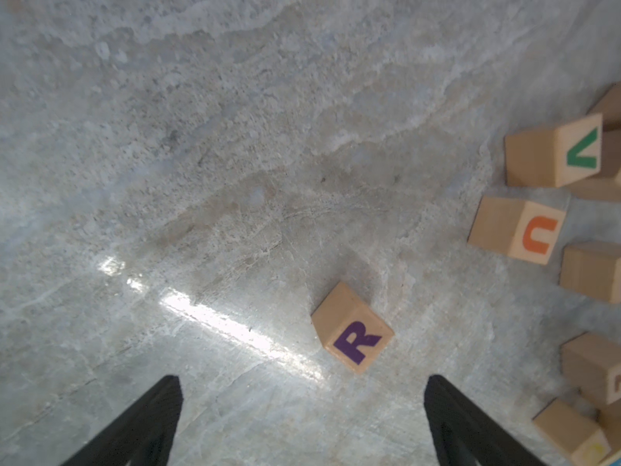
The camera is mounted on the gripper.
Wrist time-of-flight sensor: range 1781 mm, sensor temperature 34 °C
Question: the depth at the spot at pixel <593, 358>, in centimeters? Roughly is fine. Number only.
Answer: 20

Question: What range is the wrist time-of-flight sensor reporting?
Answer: The sensor is reporting a range of 1781 mm.

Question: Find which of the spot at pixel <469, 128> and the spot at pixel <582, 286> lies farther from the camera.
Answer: spot at pixel <582, 286>

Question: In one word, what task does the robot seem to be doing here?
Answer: Grasping

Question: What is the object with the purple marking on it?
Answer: It is a small block with the letter R on it.

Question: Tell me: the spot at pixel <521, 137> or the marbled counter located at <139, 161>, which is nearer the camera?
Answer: marbled counter located at <139, 161>

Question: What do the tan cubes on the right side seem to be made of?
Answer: They seem to be made of wood.

